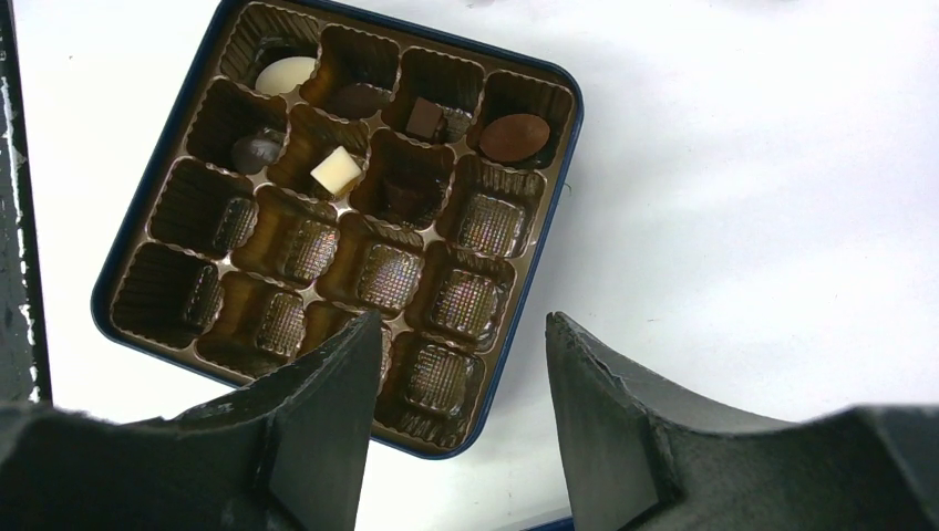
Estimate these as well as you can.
If the camera had to dodge the brown gridded liner, which way should it dodge, right or left?
A. right B. left
=> A
In a horizontally flipped print of this photo, which half, right or left, should you tell a friend to check for the brown gridded liner?
A. left B. right
=> B
